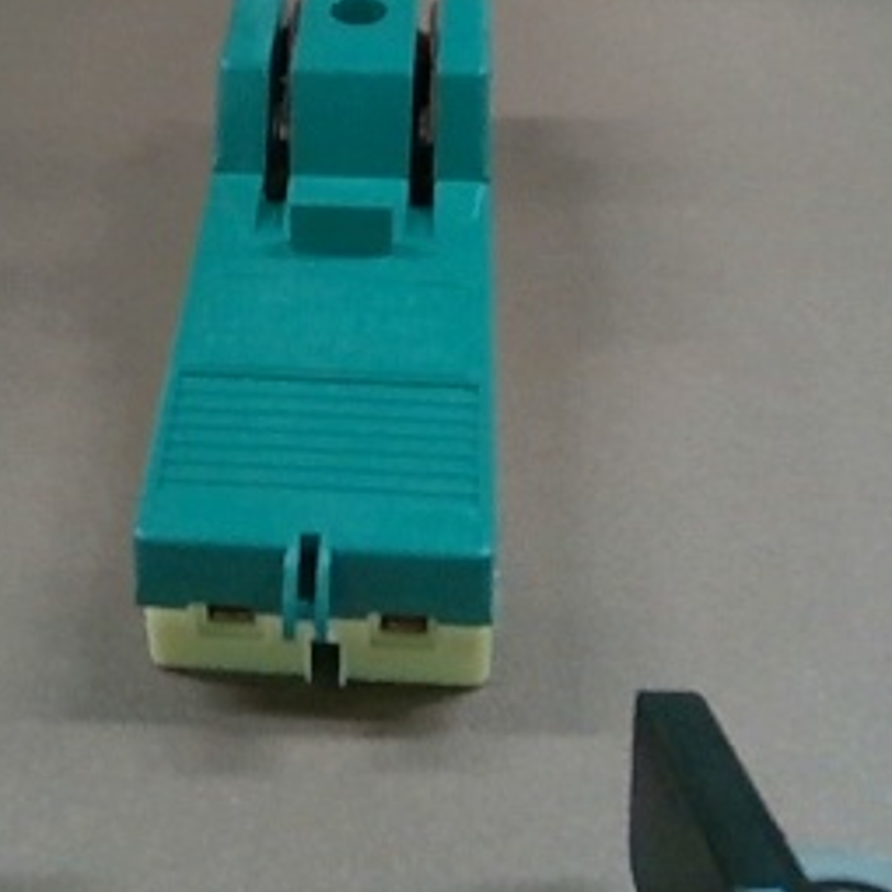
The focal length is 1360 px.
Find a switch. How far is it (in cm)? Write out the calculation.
Position in the image: (334, 351)
Edges: (190, 279), (494, 279)
Span in pixels = 494 − 190 = 304 px
Actual span ≈ 4.2 cm
Distance from the camera = focal length × actual span / span in pixels = 1360 × 4.2 / 304 = 18.8 cm
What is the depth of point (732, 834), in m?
0.119
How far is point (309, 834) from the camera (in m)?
0.160
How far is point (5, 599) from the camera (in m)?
0.186
